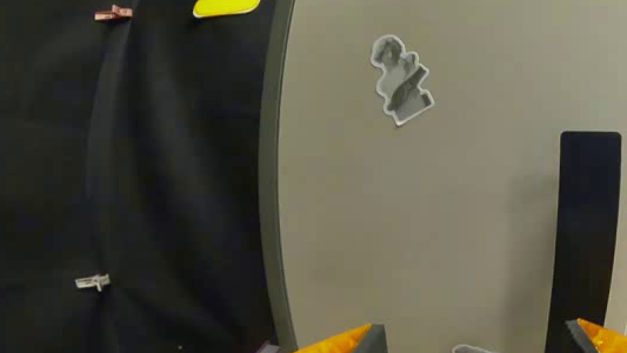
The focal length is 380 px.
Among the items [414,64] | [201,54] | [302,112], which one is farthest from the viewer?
[201,54]

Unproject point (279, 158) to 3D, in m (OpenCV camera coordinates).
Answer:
(-0.026, -0.015, 0.281)

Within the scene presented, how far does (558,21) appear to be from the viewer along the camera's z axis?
162mm

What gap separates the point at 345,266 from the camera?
257 millimetres

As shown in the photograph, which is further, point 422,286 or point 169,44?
point 169,44

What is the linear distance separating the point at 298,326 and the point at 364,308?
71 millimetres

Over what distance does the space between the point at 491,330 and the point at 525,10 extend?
0.227m

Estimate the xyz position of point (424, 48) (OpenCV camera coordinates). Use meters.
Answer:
(0.064, -0.090, 0.213)

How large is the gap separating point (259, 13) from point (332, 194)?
2.338 ft

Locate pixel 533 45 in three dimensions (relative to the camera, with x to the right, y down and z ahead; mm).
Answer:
(118, -86, 172)

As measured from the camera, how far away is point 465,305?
0.683ft

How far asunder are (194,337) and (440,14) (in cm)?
98.5

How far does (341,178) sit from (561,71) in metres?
0.158

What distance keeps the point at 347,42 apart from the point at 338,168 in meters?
0.098

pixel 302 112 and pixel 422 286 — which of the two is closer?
pixel 422 286

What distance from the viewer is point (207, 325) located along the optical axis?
0.876 meters

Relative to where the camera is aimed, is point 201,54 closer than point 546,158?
No

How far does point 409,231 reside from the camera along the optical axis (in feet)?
0.742

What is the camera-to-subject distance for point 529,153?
7.02 inches

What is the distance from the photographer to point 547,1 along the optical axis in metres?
0.164

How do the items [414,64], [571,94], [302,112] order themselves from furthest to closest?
[302,112] > [414,64] > [571,94]

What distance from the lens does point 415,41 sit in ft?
0.709

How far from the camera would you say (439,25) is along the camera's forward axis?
0.676 feet
